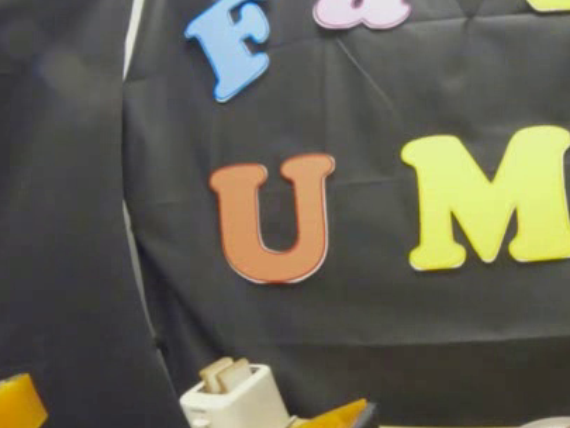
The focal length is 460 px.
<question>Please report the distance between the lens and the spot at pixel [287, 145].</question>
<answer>103.5 centimetres</answer>
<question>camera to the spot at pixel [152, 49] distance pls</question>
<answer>112.1 centimetres</answer>
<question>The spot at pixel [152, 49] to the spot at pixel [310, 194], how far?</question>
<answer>63.9 centimetres</answer>
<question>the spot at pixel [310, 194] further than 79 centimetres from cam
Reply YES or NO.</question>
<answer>YES</answer>
